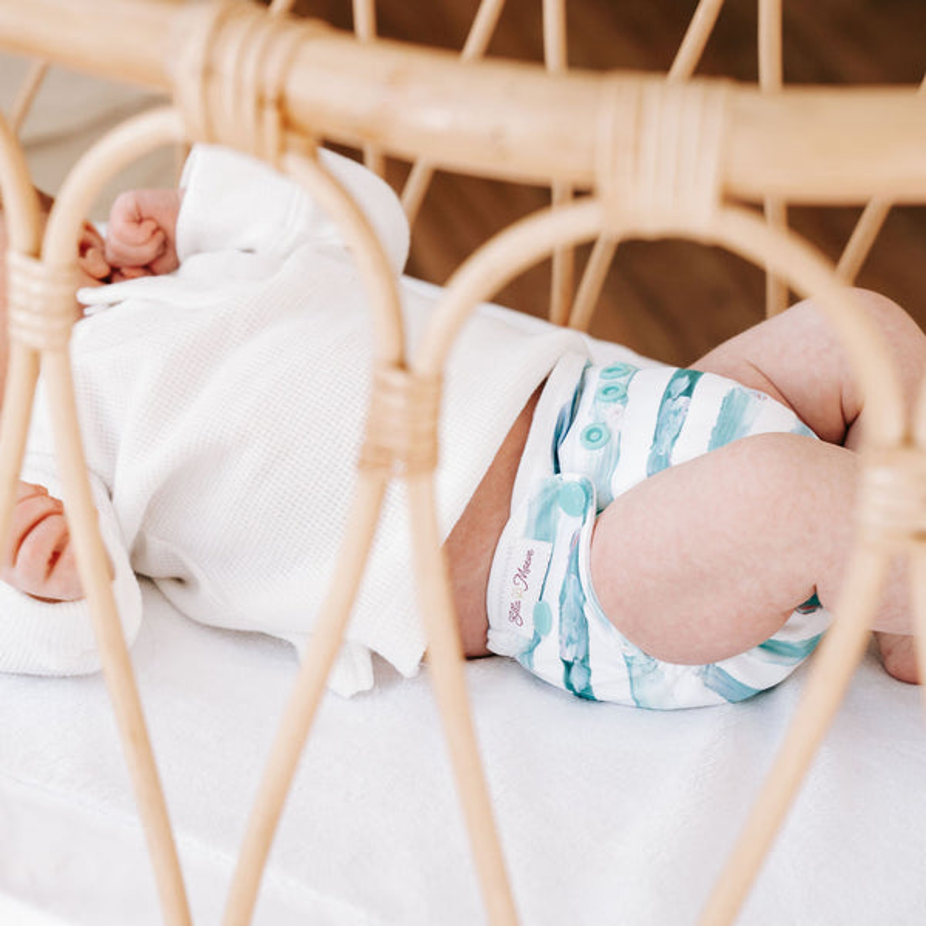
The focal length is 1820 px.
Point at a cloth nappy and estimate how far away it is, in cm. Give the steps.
Position in the image: (565, 511)
Endpoints: (618, 702), (621, 363)
Apparent size = √((621 - 618)² + (702 - 363)²) = 339 px
True size ≈ 14.8 cm
Distance from the camera = focal length × true size / apparent size = 1820 × 14.8 / 339 = 79.5 cm
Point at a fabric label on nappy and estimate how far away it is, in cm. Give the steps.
Position in the image: (523, 582)
Endpoints: (514, 631), (530, 537)
Apparent size = √((530 - 514)² + (631 - 537)²) = 95 px
True size ≈ 4.1 cm
Distance from the camera = focal length × true size / apparent size = 1820 × 4.1 / 95 = 78.5 cm
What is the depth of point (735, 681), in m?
0.758
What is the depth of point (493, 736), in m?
0.737
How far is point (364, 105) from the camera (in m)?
0.497
